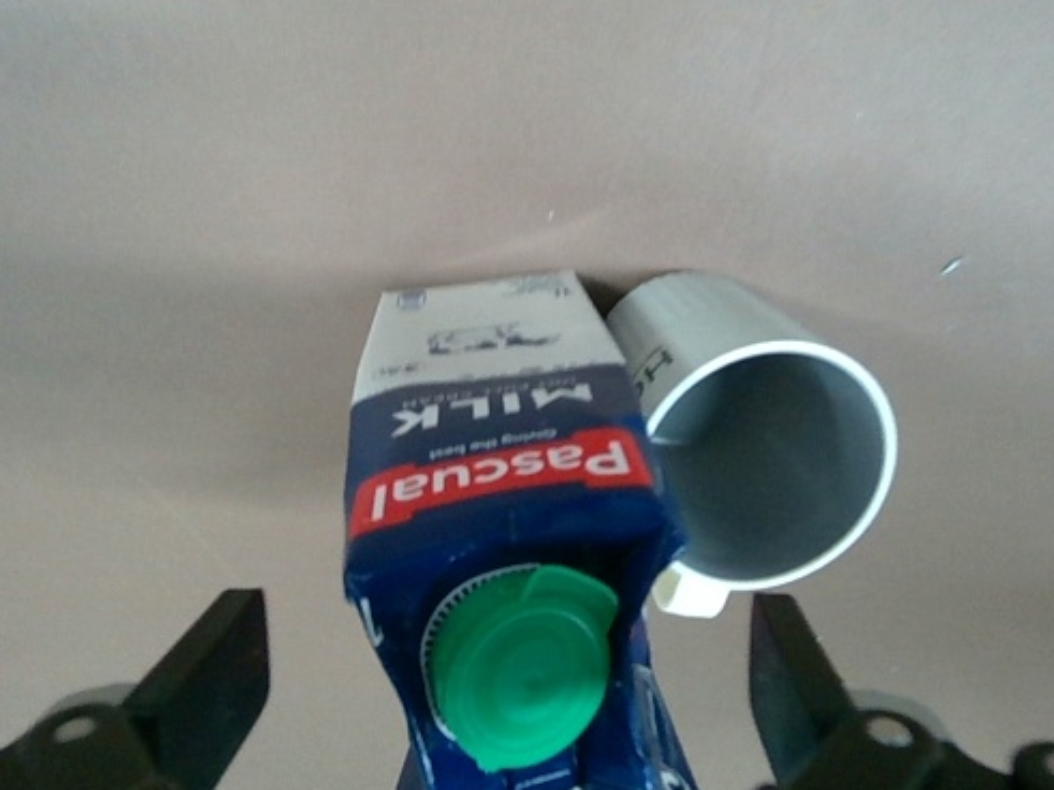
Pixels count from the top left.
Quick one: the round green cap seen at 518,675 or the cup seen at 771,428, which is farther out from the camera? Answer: the cup
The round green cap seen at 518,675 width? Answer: 3 centimeters
